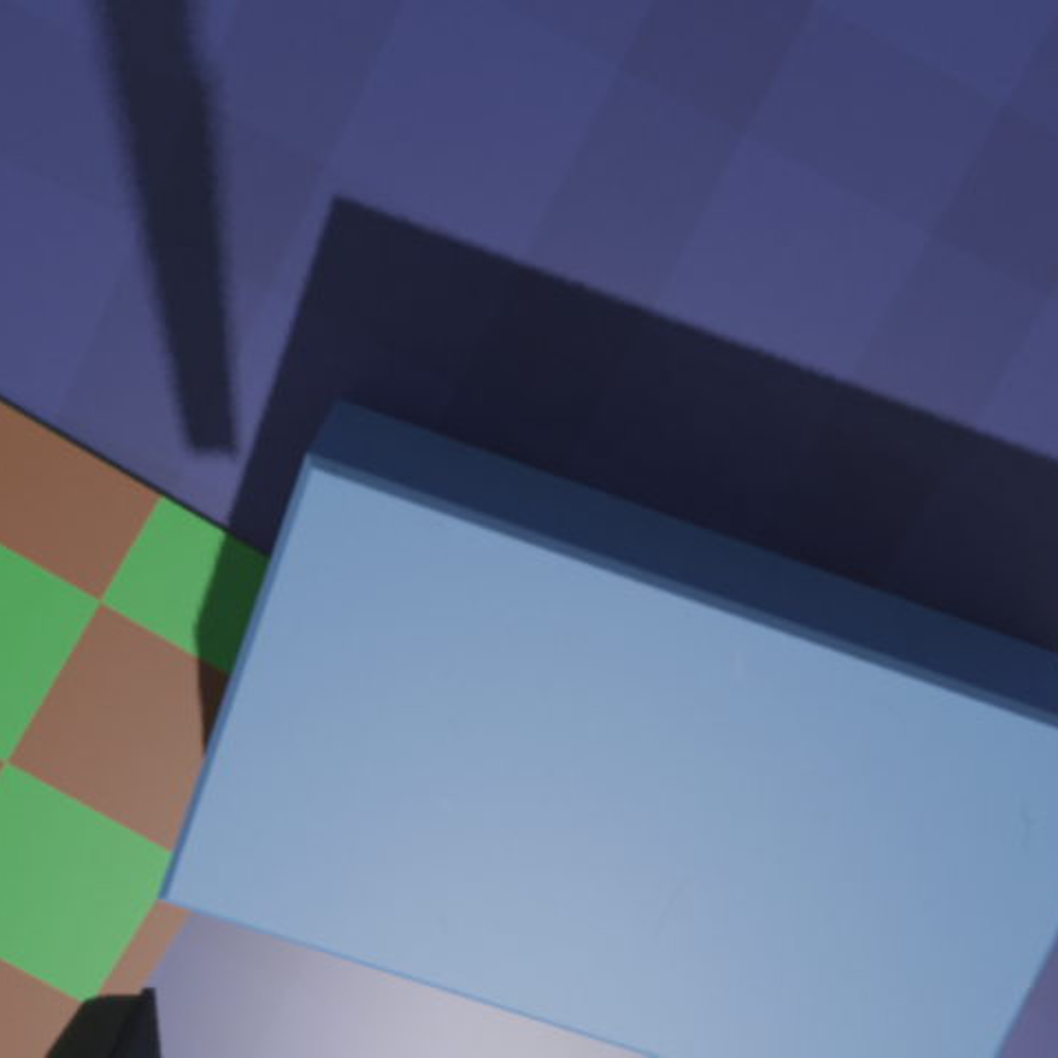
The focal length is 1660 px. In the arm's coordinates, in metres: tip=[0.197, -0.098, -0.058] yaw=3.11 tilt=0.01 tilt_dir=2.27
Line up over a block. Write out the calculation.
Block: pixel (638, 770)
Where the gripper would land: (684, 874)
Gap right in the image: about -0.003 m
Gap up in the image: about 0.009 m
Image right, in the arm's axes = (cos(yaw), sin(yaw)) = (cos(3.11), sin(3.11)) = (-1.000, 0.032)
Image up, in the arm's axes = (-sin(yaw), cos(yaw)) = (-0.032, -1.000)
Move = gap right * image right + gap up * image up = -0.003 * (-1.000, 0.032) + 0.009 * (-0.032, -1.000) = (0.003, -0.009) m
New position = tip + move = (0.197, -0.098) + (0.003, -0.009) = (0.200, -0.107) m
Length of the move = sqrt(0.003^2 + (-0.009)^2) = 0.009 m
Lined up before the move (within 0.02 m)? 0.009 < 0.02, so yes
